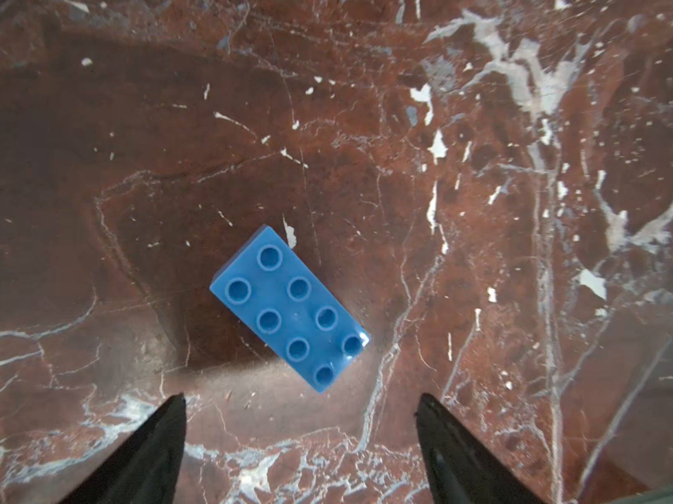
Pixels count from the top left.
Tell me the gap between the fingertips and the blue brick. Use centimetres.
Answer: About 3.5 centimeters
